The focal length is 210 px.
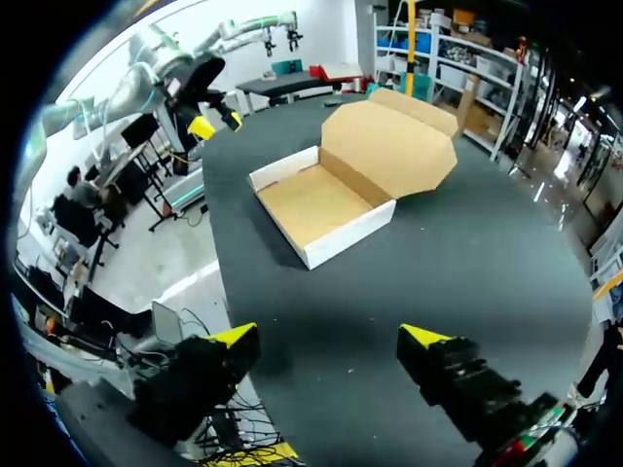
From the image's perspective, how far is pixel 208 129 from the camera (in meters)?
0.224

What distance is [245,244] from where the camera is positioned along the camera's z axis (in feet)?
0.953

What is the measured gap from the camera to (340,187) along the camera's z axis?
0.339 meters

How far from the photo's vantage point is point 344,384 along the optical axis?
0.181m

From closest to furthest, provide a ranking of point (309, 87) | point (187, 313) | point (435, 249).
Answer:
point (435, 249) → point (187, 313) → point (309, 87)

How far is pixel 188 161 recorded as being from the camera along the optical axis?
137.5 cm

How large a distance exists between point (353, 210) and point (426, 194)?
0.144 metres

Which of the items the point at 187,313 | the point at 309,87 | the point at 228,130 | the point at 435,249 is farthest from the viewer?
the point at 309,87

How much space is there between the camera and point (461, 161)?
38.6 centimetres

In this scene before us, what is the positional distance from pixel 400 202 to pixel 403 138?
107 mm

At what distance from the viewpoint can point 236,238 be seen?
29.8 centimetres

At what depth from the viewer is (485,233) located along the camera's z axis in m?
0.270

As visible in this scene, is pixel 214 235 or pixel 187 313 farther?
pixel 187 313

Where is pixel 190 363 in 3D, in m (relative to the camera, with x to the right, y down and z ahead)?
(-0.053, 0.044, 0.057)

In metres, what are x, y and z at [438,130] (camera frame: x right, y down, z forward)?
(0.173, -0.183, 0.239)

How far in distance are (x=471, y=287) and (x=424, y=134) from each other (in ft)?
0.771

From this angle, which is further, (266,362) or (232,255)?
(232,255)

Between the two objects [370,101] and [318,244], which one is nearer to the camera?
[318,244]

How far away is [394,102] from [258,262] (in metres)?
0.356

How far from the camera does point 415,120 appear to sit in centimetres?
26.2

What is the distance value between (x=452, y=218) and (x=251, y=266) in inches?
12.69

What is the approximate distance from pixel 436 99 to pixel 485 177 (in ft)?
9.354

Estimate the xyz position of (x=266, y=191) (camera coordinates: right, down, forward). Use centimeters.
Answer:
(-10.9, -10.7, 35.1)
